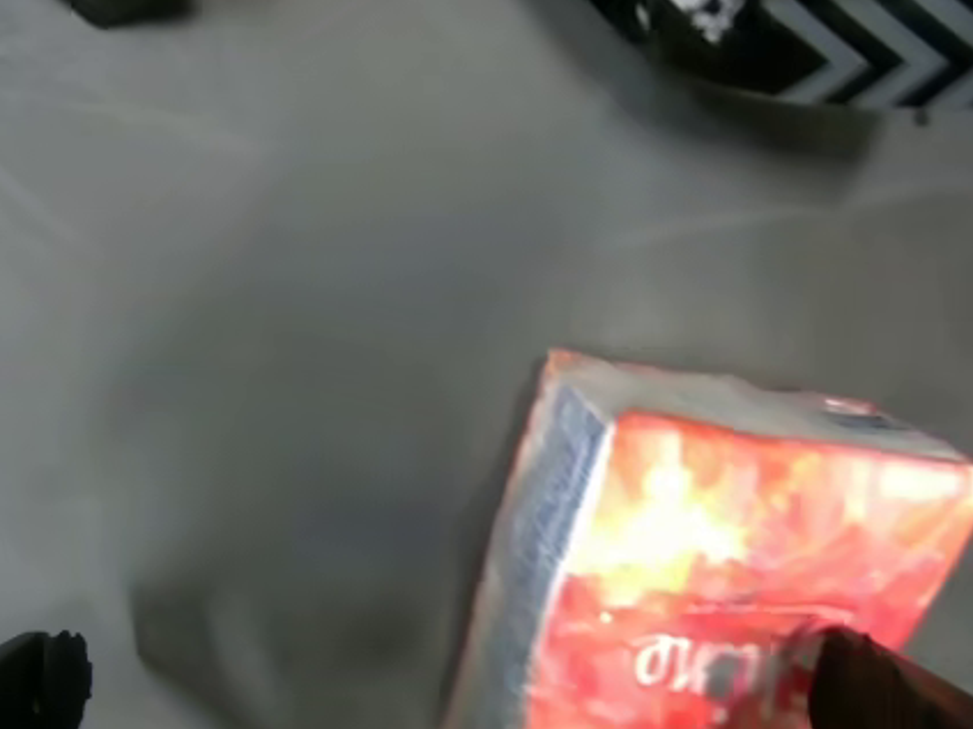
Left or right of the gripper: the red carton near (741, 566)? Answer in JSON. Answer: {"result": "right"}
